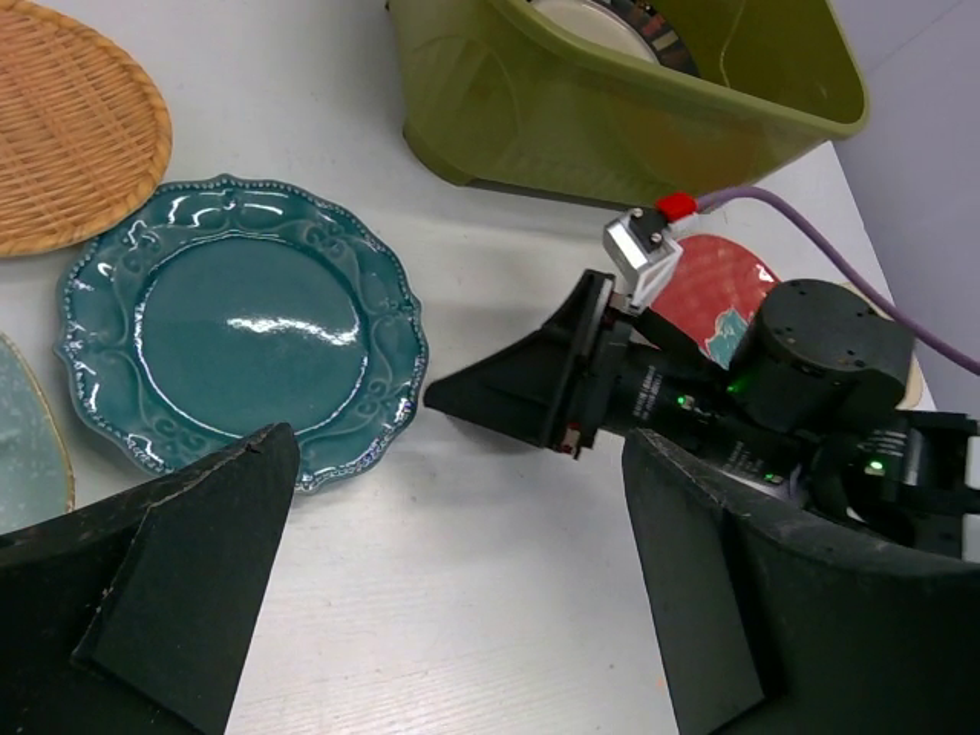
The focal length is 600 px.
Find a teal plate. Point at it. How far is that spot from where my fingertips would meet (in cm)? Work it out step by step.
Where the fingertips would meet: at (456, 441), depth ≈ 14.9 cm
Teal plate: at (239, 307), depth ≈ 36.5 cm
Ahead = object depth − fingertip depth = 36.5 − 14.9 = 21.6 cm
Right of the fingertips ≈ -14.0 cm
Down from the fingertips ≈ -5.7 cm
Straight-line distance = √(ahead² + right² + down²) = √(21.6² + (-14.0)² + (-5.7)²) = 26.4 cm
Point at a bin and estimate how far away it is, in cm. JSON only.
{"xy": [518, 103], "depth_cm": 38.8}
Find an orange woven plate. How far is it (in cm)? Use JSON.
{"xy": [83, 114], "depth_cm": 35.3}
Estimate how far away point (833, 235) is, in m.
0.727
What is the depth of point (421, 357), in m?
0.391
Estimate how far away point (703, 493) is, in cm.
9.8
